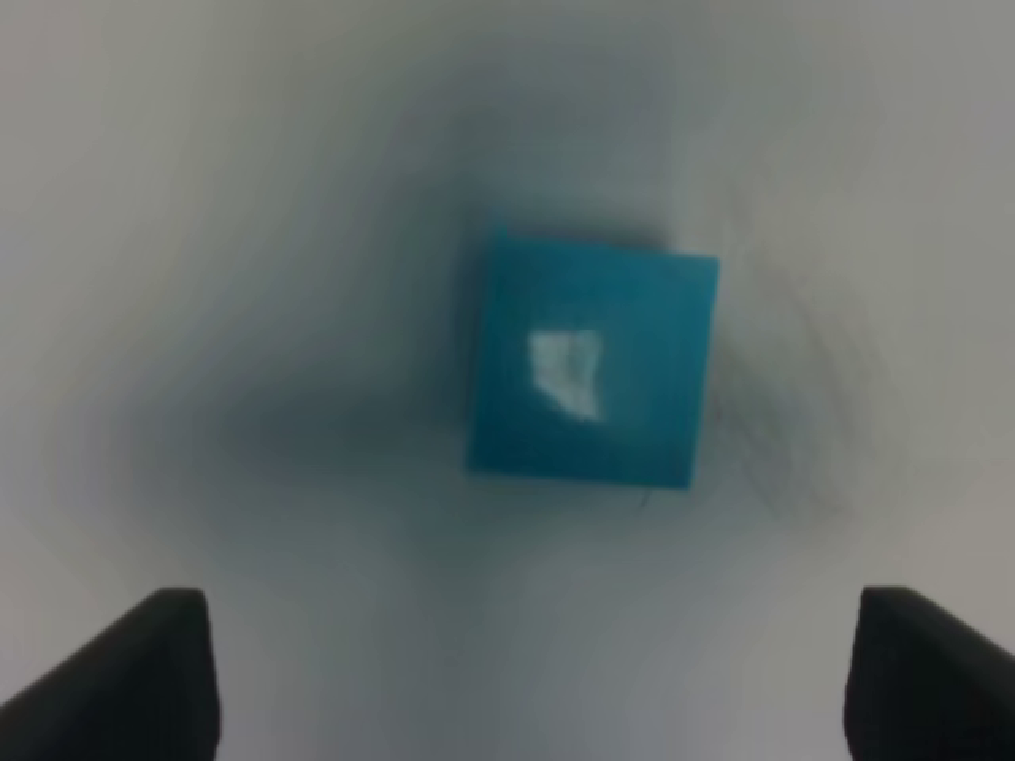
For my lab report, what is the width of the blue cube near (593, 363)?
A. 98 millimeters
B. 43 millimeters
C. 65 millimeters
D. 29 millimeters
B
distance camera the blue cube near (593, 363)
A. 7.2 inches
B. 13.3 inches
A
